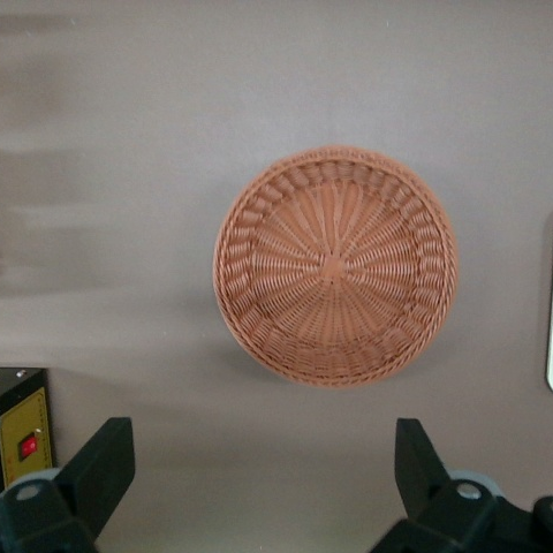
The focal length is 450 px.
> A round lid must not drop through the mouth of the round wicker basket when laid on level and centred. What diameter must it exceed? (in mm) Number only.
276
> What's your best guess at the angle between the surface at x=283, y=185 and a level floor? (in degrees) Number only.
50
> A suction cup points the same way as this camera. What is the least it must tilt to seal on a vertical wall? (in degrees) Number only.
81
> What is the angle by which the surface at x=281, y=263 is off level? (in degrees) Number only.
2
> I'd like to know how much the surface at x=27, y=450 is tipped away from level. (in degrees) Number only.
87
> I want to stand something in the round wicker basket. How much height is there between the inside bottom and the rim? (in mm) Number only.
46
